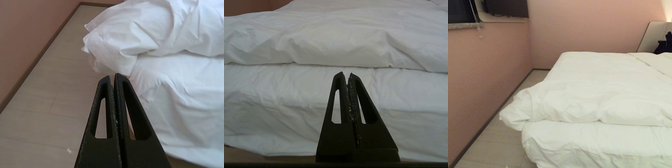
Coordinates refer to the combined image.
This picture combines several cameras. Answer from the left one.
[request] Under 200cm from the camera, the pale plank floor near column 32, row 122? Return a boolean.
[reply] True
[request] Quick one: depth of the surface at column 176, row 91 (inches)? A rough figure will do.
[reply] The distance from the camera to the surface at column 176, row 91 is 20in.
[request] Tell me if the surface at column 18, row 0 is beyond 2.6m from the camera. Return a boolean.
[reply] False
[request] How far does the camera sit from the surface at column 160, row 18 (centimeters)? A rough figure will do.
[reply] The camera sees the surface at column 160, row 18 at a depth of 49cm.
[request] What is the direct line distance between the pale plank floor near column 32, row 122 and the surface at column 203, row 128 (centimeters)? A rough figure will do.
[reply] The segment joining the pale plank floor near column 32, row 122 and the surface at column 203, row 128 has a length of 84cm.
